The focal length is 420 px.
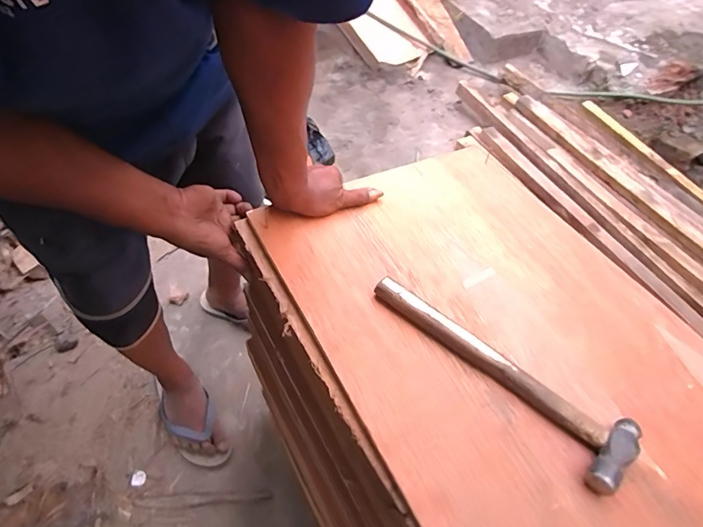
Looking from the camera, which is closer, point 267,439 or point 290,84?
point 290,84

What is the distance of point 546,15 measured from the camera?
2080 millimetres

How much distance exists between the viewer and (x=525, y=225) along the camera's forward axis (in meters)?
0.597

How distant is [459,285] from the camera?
1.698 feet

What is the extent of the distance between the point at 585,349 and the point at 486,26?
1949mm

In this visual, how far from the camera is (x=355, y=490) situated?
0.482 m

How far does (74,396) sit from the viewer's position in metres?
0.909

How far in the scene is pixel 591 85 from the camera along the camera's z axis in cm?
185.8

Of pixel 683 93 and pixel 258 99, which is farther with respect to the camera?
pixel 683 93

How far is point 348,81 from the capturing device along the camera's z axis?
1791 mm

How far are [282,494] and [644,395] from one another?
0.719 metres

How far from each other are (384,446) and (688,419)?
0.313 meters

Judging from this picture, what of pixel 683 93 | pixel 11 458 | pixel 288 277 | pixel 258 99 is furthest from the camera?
pixel 683 93

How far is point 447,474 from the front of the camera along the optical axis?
378 mm

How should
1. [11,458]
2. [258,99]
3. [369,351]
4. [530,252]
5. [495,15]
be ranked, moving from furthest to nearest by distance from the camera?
[495,15], [11,458], [530,252], [369,351], [258,99]

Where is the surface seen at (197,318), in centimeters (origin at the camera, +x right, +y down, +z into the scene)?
(-40.5, 14.6, 110.9)

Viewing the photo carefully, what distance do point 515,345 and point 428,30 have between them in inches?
78.28

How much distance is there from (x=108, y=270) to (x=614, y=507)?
63.0cm

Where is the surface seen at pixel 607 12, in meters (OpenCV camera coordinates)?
(1.325, -1.300, 2.176)

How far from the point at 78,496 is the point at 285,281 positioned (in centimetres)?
69.6

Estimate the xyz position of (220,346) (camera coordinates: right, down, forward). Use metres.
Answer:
(-0.330, 0.209, 1.062)

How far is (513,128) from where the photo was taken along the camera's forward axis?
1653 mm

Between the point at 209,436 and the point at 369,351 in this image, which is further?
the point at 209,436
